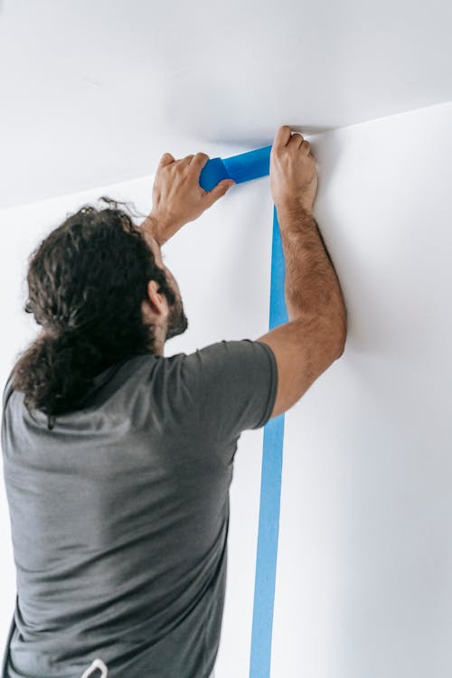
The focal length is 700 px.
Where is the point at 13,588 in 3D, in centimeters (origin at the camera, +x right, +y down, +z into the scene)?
(-64, 74, 209)

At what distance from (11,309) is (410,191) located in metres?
1.35

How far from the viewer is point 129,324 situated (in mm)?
1301

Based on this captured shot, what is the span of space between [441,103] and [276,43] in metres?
0.36

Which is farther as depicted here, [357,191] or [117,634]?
[357,191]

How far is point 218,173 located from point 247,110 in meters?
0.21

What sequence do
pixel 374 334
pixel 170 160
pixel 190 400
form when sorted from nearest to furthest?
pixel 190 400
pixel 374 334
pixel 170 160

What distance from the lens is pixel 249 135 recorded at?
5.21 feet

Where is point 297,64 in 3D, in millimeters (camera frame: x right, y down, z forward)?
(132, -505, 1287)

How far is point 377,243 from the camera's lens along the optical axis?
4.66 ft

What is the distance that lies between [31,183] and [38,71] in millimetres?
658

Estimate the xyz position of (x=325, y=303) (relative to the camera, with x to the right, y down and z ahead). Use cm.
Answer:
(20, -7, 140)

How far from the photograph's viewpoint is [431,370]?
132 cm

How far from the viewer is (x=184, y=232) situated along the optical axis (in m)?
1.79

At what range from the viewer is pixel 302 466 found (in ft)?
4.93

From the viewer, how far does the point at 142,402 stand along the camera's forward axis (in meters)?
1.19

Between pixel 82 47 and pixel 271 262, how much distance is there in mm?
600

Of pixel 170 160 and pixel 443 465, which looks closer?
pixel 443 465

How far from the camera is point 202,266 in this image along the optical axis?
175 cm

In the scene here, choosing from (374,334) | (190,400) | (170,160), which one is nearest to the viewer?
(190,400)

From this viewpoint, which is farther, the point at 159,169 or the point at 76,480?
the point at 159,169

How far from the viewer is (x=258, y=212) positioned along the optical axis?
1.65 m

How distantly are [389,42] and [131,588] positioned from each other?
104 centimetres
